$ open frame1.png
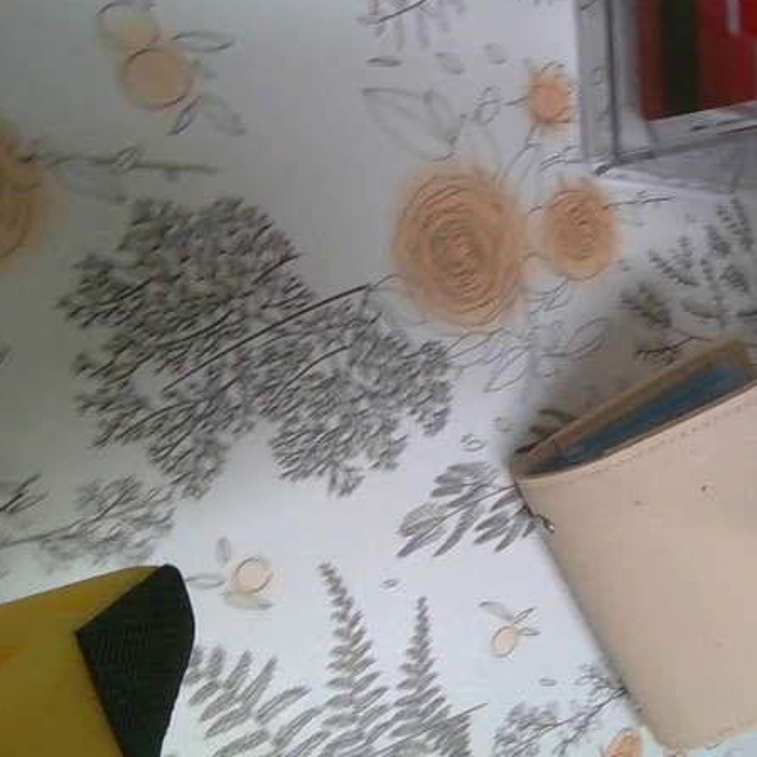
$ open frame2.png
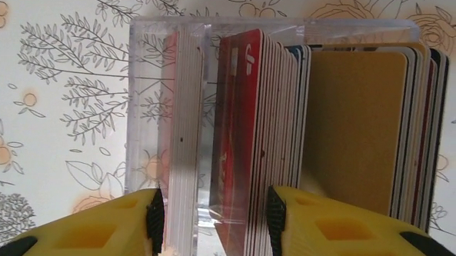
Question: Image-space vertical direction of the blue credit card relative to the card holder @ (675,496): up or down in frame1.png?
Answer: up

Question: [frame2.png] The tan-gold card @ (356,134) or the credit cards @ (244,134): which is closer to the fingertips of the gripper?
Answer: credit cards

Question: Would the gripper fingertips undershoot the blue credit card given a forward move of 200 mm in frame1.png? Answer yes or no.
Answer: No

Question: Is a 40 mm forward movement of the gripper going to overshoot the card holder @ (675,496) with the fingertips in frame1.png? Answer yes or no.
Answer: No

